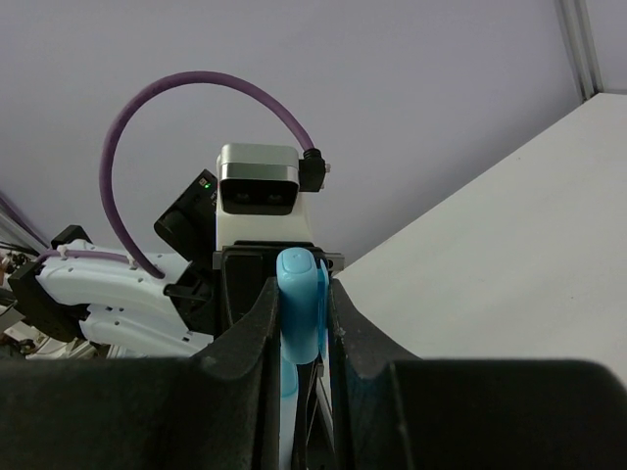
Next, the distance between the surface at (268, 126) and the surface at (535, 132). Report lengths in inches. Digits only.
21.6
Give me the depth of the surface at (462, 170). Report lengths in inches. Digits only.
30.9
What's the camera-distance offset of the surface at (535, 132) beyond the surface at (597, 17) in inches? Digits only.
4.8
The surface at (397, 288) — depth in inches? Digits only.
24.8
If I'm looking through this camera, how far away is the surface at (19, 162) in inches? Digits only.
24.5
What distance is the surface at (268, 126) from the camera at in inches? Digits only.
26.5
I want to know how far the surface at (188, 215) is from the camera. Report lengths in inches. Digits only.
11.2
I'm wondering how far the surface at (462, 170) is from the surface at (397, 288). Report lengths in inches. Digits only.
12.6
